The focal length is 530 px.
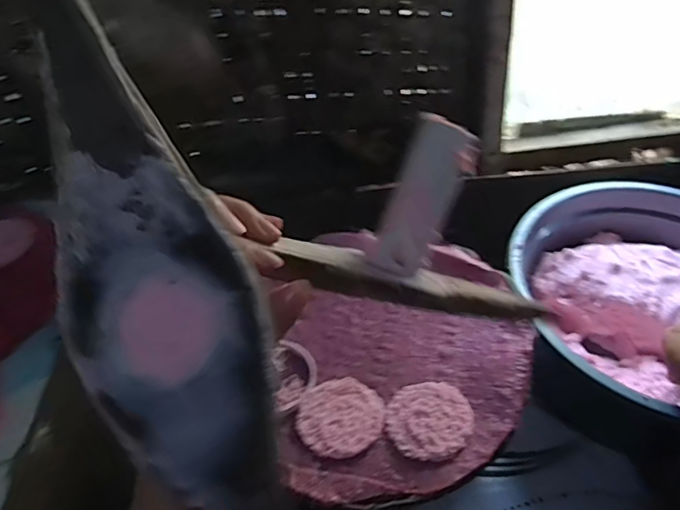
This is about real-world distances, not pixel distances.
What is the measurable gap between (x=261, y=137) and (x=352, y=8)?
0.864 feet

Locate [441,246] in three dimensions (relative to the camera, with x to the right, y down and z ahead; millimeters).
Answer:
(128, -10, 649)

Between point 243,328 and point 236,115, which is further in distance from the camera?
point 236,115

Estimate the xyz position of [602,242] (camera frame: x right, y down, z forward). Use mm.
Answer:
(430, -20, 812)

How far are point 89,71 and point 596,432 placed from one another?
695 millimetres

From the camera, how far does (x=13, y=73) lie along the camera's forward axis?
2.759ft

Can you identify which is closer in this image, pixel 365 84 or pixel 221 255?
pixel 221 255

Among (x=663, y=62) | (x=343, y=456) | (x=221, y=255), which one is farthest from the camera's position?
(x=663, y=62)

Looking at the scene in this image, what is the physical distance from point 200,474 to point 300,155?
0.81 metres

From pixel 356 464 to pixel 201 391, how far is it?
323 millimetres

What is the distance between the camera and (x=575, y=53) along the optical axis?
1287 millimetres

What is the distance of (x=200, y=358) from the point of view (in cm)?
19.5

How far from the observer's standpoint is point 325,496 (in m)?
0.46

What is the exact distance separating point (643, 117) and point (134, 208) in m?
1.02

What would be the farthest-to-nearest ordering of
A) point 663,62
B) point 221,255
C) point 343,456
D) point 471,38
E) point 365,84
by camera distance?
point 663,62, point 365,84, point 471,38, point 343,456, point 221,255

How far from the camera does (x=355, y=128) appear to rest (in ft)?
3.09

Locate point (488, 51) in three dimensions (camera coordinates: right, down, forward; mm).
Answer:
(231, -316, 794)

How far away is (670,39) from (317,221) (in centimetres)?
87.4

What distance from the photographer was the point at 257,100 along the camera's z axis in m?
0.91

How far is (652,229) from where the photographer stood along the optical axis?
804mm

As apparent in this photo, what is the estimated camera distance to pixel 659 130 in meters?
0.91

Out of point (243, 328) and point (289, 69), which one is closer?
point (243, 328)

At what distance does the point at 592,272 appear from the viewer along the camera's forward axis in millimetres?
751
